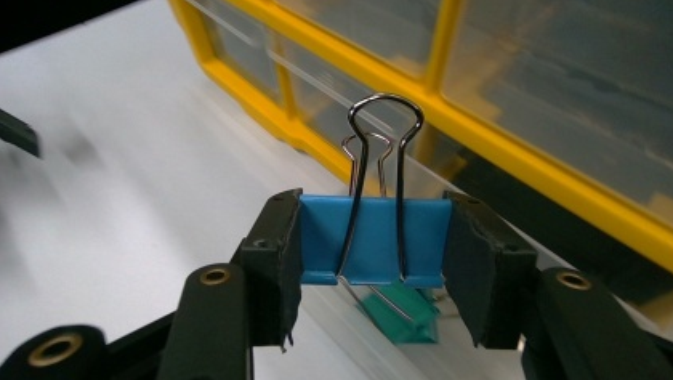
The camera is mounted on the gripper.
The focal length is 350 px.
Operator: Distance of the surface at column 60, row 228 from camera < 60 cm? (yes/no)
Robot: Yes
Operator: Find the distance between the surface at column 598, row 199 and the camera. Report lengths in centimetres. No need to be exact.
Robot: I'd say 12 cm.
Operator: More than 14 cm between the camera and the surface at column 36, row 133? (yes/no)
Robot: Yes
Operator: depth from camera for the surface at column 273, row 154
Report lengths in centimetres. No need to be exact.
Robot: Approximately 30 cm.
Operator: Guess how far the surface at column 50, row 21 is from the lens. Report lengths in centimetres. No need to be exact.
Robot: I'd estimate 46 cm.
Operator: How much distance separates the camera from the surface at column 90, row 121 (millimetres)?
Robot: 333 mm, roughly.
